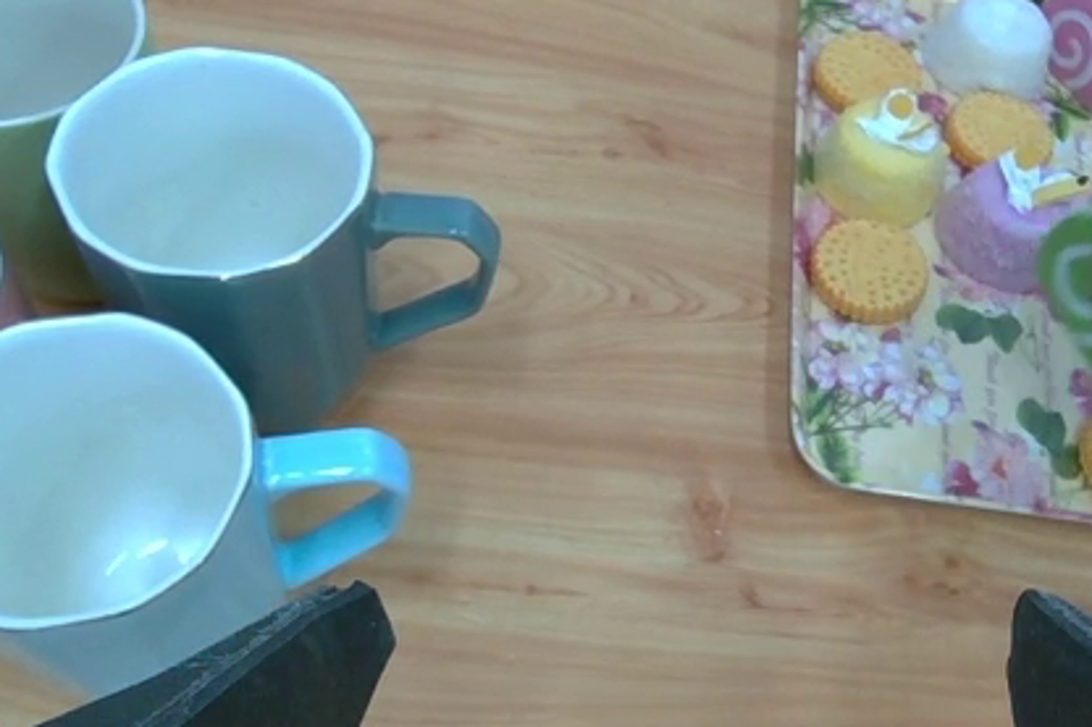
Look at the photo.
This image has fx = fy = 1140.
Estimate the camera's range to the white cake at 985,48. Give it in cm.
50.7

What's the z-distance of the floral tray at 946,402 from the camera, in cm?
44.6

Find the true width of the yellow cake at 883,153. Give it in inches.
2.1

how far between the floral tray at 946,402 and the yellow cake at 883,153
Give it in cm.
10.6

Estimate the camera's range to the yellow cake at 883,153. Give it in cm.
46.2

